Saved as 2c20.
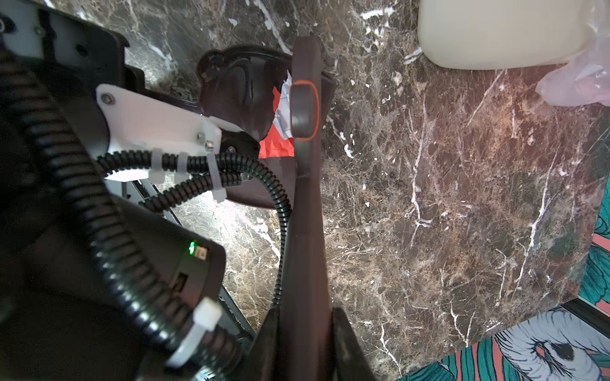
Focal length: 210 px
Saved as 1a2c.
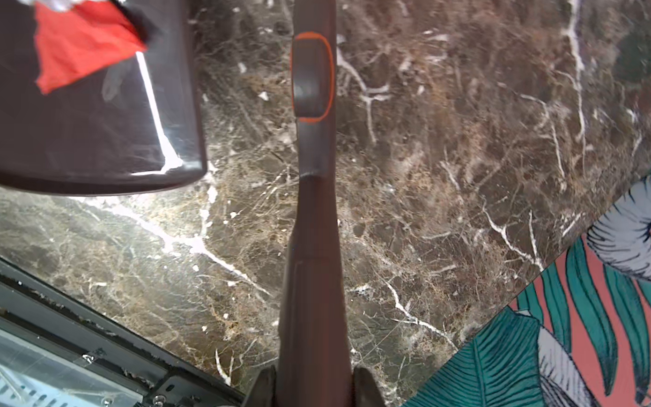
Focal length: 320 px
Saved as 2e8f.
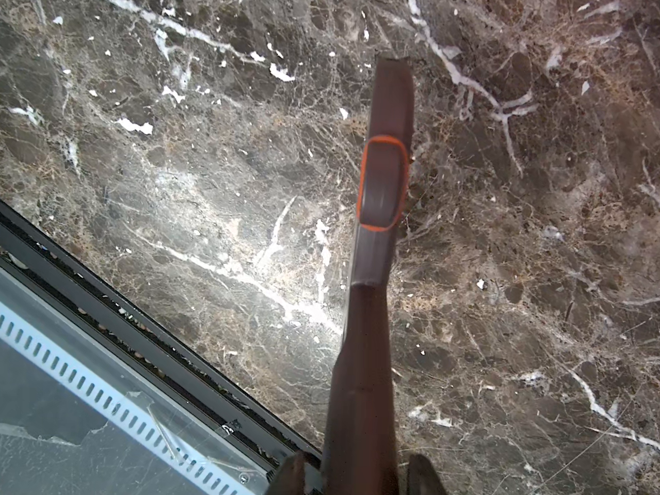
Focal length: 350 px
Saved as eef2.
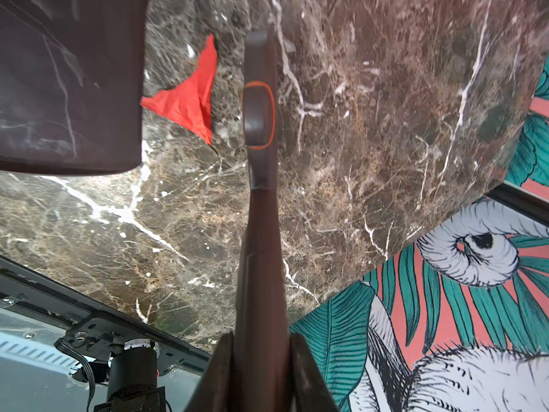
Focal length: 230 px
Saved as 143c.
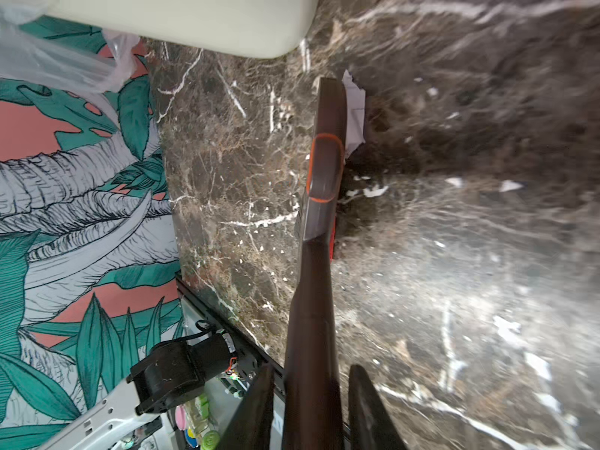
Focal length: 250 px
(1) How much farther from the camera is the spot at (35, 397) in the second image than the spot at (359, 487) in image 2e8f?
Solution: 22.4 cm
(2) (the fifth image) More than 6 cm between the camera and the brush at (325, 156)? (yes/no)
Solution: Yes
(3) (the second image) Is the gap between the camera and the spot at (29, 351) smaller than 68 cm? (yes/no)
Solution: Yes
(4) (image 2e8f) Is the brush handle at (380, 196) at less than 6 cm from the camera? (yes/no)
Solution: No
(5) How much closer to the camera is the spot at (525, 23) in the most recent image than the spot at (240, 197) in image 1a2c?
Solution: 18.6 cm
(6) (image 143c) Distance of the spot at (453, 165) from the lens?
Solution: 15.7 cm
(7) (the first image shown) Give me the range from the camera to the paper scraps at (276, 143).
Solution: 26.5 cm
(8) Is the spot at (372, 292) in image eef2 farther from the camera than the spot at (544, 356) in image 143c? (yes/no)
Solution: Yes
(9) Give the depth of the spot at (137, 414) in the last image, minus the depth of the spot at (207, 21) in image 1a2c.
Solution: 9.7 cm
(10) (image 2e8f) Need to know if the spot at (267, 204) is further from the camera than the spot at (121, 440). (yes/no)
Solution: No
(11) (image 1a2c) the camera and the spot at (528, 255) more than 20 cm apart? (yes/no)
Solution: Yes
